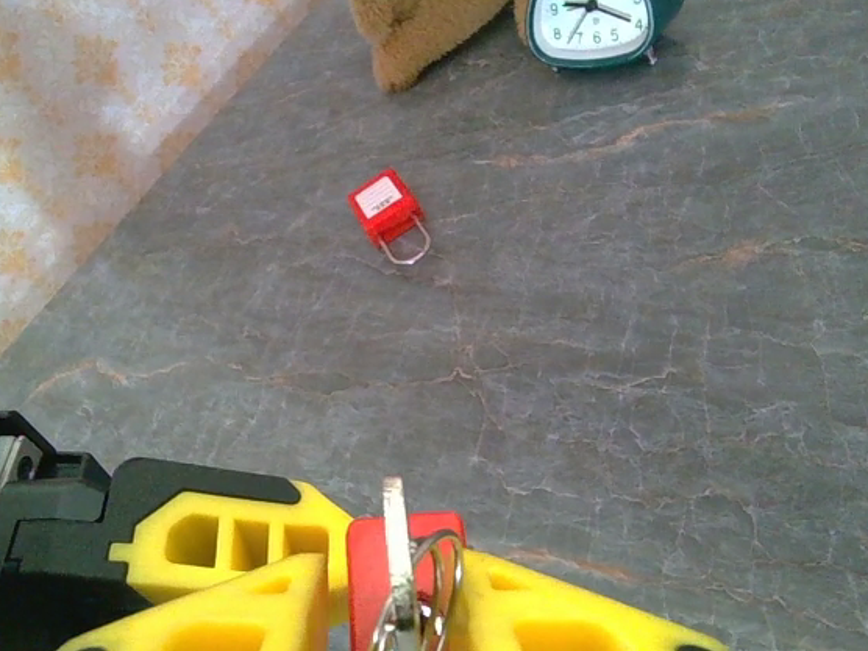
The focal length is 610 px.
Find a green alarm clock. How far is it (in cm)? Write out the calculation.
Pixel: (583, 25)
Endpoints: (525, 26), (665, 26)
Apparent size = 665 - 525 = 140 px
True size ≈ 8.7 cm
Distance from the camera = focal length * true size / apparent size = 610 * 8.7 / 140 = 37.9 cm
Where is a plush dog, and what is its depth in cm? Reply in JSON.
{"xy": [412, 22], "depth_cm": 46.5}
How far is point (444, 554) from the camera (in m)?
0.093
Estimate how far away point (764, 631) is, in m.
0.216
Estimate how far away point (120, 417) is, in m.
0.445
